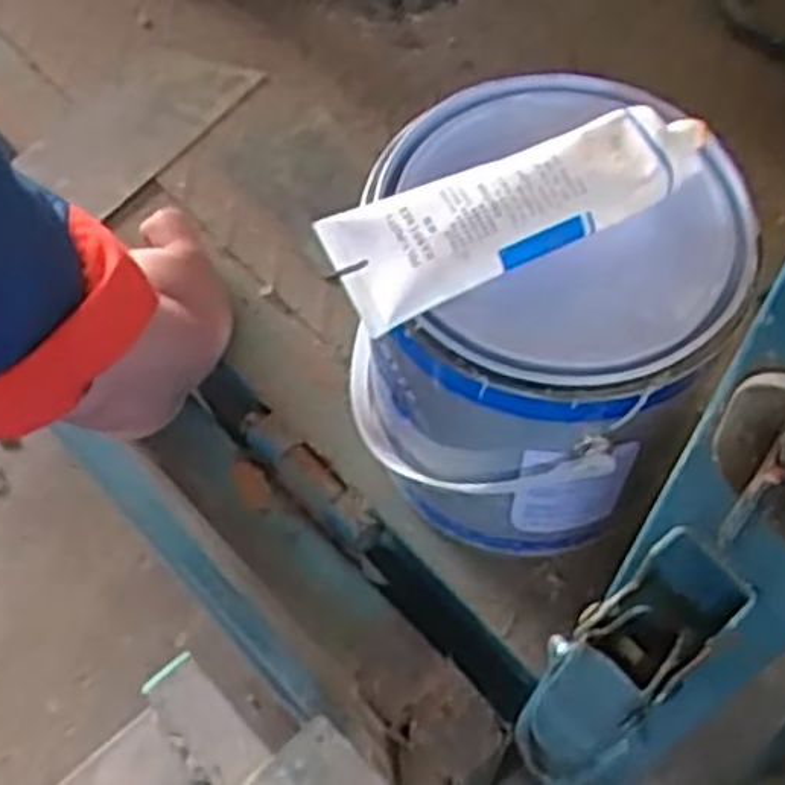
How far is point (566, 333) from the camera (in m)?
0.386
